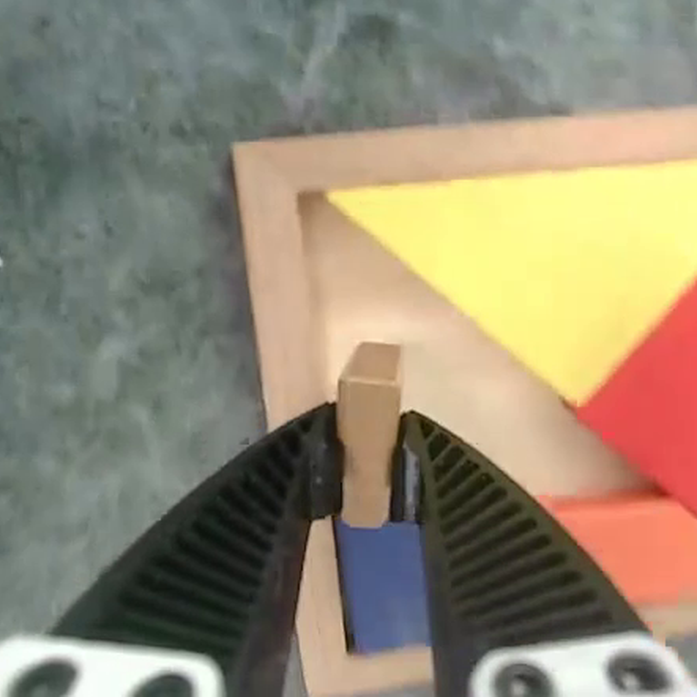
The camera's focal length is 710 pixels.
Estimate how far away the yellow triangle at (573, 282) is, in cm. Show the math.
Physical span ~ 4.7 cm
Opposite edges: (564, 171), (584, 401)
Span in the image = sqrt((584 - 564)**2 + (401 - 171)**2) = 231 px
Distance = focal length * physical span / span in the image = 710 * 4.7 / 231 = 14.4 cm
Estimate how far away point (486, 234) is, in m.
0.135
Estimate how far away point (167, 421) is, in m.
0.142
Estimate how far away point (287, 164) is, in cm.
12.6
